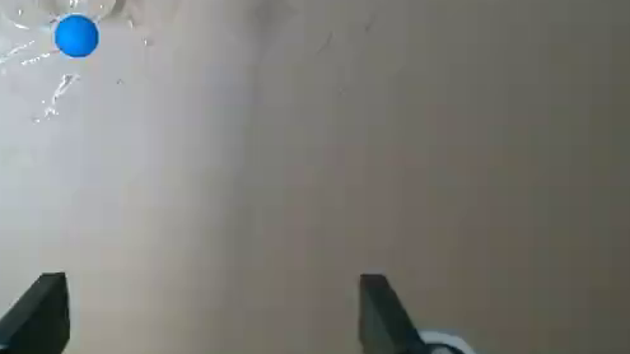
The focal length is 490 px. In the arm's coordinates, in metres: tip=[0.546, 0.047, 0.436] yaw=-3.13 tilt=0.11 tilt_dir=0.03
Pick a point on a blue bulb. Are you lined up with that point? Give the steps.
Blue bulb: at (78, 33)
Going straight down, the gripper lands at: (280, 109)
Gap right in the image ~ -0.153 m
Gap up in the image ~ 0.085 m
Image right, in the arm's axes = (cos(yaw), sin(yaw)) = (cos(-3.13), sin(-3.13)) = (-1.000, -0.012)
Image up, in the arm's axes = (-sin(yaw), cos(yaw)) = (0.012, -1.000)
Move = gap right * image right + gap up * image up = -0.153 * (-1.000, -0.012) + 0.085 * (0.012, -1.000) = (0.154, -0.083) m
New position = tip + move = (0.546, 0.047) + (0.154, -0.083) = (0.700, -0.036) m
Distance to move = sqrt(0.154**2 + (-0.083)**2) = 0.175 m
Lined up (within 0.02 m)? 0.175 >= 0.02, so no
